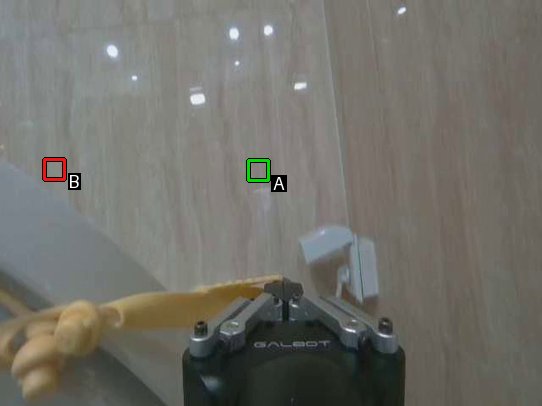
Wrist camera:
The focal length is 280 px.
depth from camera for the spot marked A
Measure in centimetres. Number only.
68.8
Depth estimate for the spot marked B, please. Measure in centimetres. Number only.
67.0
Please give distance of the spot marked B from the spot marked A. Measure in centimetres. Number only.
50.4
